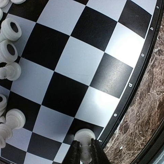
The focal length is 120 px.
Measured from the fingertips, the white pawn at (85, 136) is 0.008 m away.
